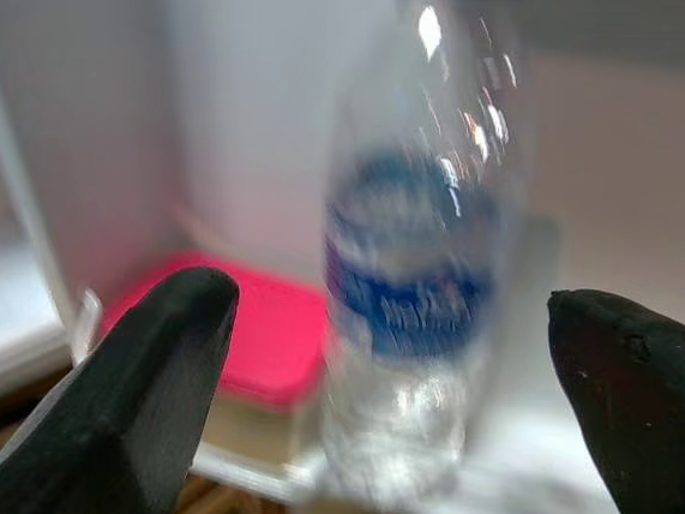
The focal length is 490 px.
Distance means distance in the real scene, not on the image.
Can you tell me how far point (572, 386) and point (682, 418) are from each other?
0.03 meters

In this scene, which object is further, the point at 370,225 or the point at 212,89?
the point at 212,89

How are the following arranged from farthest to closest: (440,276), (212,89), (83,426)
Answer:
(212,89) > (440,276) > (83,426)

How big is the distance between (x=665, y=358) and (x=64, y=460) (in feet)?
0.25

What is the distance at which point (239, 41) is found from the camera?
0.580 ft

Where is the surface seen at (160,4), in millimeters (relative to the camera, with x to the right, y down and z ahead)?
(-66, -91, 176)

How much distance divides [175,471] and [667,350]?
74mm

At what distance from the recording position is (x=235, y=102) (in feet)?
0.62

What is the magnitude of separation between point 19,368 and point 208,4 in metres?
0.27

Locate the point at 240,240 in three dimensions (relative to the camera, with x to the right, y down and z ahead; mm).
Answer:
(-47, -7, 226)

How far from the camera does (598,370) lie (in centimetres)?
8.0

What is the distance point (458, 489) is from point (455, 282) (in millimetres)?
124

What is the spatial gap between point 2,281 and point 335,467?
28.0cm

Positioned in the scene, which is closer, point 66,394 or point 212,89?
point 66,394

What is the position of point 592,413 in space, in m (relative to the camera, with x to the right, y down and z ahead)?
(0.043, 0.027, 0.083)

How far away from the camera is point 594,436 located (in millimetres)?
83

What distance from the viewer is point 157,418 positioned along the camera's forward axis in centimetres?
6.6

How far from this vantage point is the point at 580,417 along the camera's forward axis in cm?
8.9

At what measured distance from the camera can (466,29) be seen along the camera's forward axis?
137 millimetres

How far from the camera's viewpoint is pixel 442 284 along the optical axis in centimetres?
13.7

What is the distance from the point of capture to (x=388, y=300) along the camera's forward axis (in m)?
0.14

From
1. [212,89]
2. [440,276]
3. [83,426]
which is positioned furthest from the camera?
[212,89]

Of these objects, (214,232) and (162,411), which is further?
(214,232)
